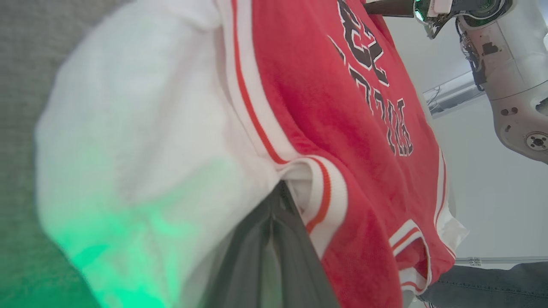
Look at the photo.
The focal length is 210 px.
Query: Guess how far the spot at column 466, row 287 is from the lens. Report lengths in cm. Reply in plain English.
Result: Around 53.6 centimetres.
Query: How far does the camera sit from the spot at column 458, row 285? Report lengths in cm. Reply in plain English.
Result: About 55.3 centimetres from the camera.
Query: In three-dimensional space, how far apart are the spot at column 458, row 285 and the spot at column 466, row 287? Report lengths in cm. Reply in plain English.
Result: approx 1.9 centimetres
